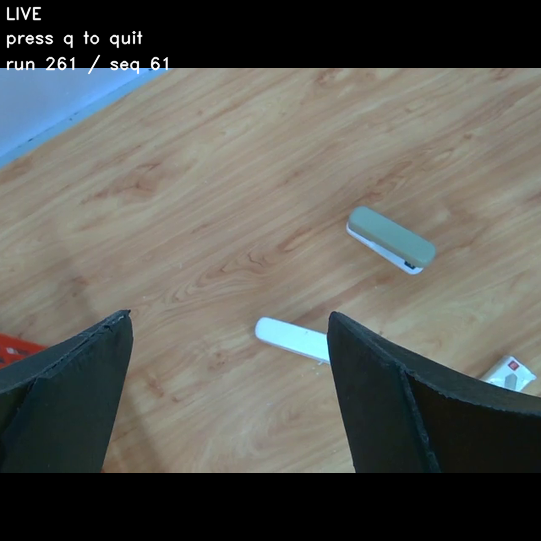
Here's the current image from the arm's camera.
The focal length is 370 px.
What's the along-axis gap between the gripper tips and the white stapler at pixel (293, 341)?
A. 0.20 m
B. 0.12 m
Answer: B
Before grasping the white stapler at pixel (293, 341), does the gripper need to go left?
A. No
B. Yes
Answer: A
